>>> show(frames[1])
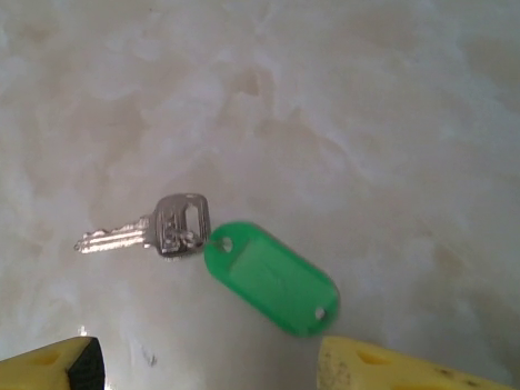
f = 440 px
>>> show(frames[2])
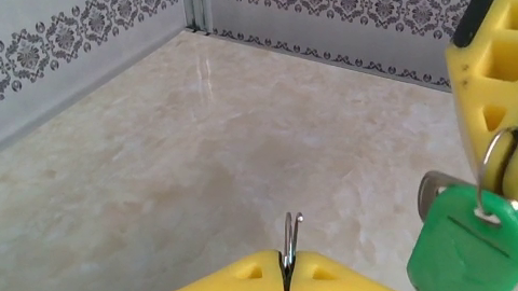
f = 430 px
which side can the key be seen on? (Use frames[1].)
left

